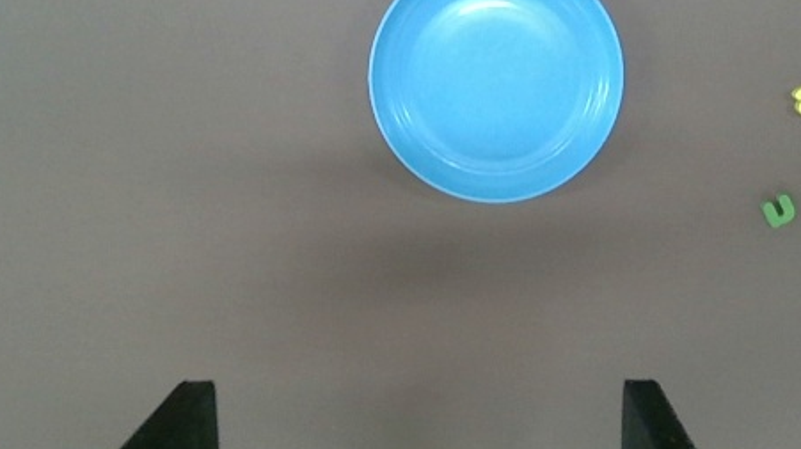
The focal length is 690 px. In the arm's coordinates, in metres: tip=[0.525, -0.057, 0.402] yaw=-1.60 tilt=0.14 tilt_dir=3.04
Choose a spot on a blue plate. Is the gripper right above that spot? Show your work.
Blue plate: pixel (498, 52)
Going straight down, the gripper lands at: (457, 98)
Gap right in the picture ≈ 0.033 m
Gap up in the picture ≈ 0.037 m
Picture right, in the arm's axes = (cos(yaw), sin(yaw)) = (cos(-1.60), sin(-1.60)) = (-0.029, -1.000)
Picture up, in the arm's axes = (-sin(yaw), cos(yaw)) = (1.000, -0.029)
Move = gap right * picture right + gap up * picture up = 0.033 * (-0.029, -1.000) + 0.037 * (1.000, -0.029) = (0.036, -0.034) m
Goal = tip + move = (0.525, -0.057) + (0.036, -0.034) = (0.561, -0.091) m
Length of the move = sqrt(0.036^2 + (-0.034)^2) = 0.050 m
Lined up (within 0.02 m)? 0.050 >= 0.02, so no
